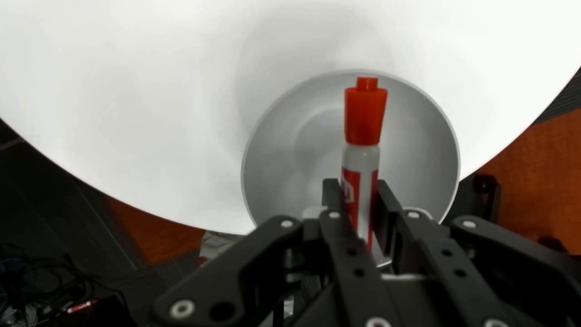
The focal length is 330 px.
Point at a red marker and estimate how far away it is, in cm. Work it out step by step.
Position in the image: (366, 96)
Opposite edges: (343, 161), (378, 163)
Apparent span = √((378 - 343)² + (163 - 161)²) = 35 px
Real span ≈ 1.6 cm
Depth = focal length · real span / apparent span = 330 · 1.6 / 35 = 15.1 cm
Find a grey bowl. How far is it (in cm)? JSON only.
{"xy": [297, 139], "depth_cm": 31.2}
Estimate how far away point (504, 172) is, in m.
1.240
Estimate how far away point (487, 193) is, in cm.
120.9
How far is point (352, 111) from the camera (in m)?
0.148
